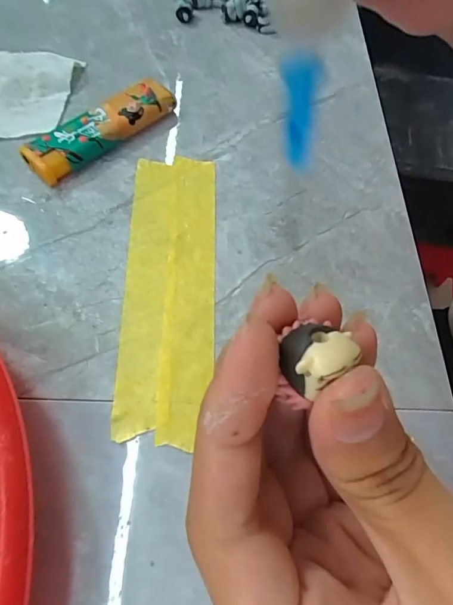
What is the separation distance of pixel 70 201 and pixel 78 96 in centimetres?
7.4

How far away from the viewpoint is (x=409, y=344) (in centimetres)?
16.1

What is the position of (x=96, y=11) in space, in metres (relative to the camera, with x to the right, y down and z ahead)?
(-0.081, -0.180, 0.255)

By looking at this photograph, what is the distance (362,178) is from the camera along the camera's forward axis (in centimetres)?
19.1

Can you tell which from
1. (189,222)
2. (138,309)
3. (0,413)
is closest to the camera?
(0,413)

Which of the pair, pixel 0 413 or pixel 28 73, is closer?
pixel 0 413

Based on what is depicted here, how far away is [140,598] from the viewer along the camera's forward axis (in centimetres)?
11.9

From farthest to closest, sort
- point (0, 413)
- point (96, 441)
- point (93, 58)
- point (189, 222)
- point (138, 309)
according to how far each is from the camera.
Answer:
point (93, 58) > point (189, 222) > point (138, 309) > point (96, 441) > point (0, 413)

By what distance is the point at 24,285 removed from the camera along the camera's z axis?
16.3cm

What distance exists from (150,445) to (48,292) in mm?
73

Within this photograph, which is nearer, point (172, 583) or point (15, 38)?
point (172, 583)

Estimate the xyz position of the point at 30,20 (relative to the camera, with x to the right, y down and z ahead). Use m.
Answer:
(-0.116, -0.167, 0.243)

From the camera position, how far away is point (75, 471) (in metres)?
0.13

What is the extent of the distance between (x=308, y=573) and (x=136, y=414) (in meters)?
0.07

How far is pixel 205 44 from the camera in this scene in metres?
0.25

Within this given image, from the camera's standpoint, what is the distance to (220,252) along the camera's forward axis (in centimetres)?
17.6

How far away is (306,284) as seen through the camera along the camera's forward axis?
17.1 cm

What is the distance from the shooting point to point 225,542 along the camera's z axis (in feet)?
0.26

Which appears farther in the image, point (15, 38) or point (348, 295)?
point (15, 38)

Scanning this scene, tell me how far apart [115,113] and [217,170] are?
56mm

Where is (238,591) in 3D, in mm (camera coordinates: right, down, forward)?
(2, 54, 78)

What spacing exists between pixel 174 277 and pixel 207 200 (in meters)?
0.04

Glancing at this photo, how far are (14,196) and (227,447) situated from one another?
160 millimetres
